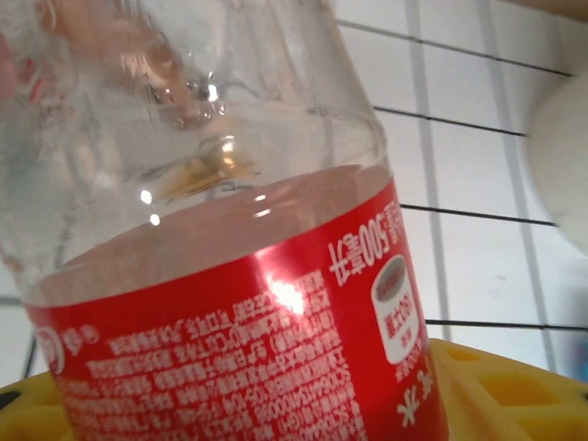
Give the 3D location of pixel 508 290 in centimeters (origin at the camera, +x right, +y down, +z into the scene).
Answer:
(19.3, 6.1, 32.2)

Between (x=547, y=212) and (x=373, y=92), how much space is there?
0.696ft

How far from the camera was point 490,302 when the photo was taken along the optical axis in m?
0.314

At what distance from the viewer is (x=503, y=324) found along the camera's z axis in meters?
0.311

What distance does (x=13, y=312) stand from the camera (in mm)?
232

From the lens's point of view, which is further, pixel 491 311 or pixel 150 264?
pixel 491 311

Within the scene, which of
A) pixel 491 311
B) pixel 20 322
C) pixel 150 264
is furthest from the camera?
pixel 491 311

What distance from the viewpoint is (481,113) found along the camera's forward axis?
38.4 cm

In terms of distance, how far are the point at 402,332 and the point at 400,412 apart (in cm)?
1.2

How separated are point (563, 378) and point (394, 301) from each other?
0.039m

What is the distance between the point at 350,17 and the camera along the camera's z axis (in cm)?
38.4

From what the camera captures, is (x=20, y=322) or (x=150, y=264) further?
(x=20, y=322)

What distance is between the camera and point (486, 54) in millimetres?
415

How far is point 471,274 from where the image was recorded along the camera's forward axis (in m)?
0.319

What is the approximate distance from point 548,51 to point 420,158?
262mm

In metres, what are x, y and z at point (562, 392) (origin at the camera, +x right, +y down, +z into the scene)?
(0.048, 0.030, 0.064)

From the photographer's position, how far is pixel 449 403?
0.070 m

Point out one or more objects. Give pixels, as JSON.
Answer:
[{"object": "clear red-label bottle", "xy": [230, 276]}]
